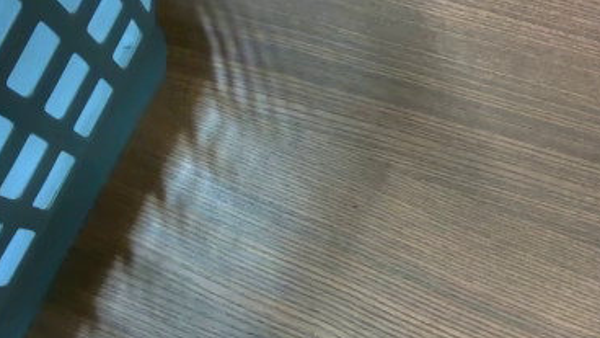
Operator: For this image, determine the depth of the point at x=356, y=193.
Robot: Approximately 27.4 centimeters.
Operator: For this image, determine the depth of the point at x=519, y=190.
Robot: Approximately 25.5 centimeters.
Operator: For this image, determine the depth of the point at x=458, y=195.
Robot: Approximately 26.1 centimeters.
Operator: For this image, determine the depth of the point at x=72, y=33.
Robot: Approximately 23.0 centimeters.
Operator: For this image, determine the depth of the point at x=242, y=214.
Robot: Approximately 28.4 centimeters.
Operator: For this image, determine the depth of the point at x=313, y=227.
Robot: Approximately 27.3 centimeters.
